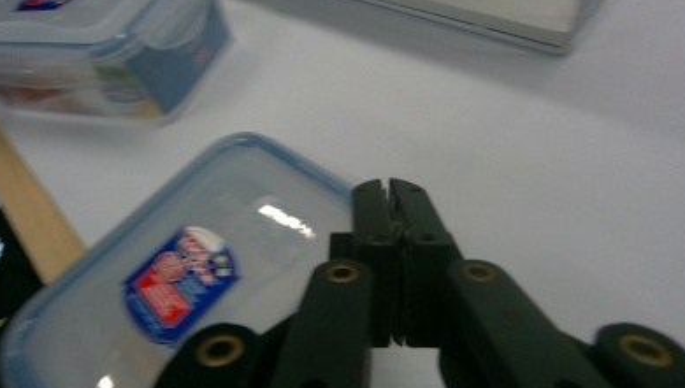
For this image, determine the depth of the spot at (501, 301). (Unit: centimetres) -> About 6.2 centimetres.
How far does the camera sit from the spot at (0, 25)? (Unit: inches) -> About 9.9 inches.
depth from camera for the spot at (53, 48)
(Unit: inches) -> About 9.0 inches.
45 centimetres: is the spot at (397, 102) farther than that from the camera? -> No.
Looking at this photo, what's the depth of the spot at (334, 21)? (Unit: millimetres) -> About 307 millimetres.
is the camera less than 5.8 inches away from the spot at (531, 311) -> Yes.
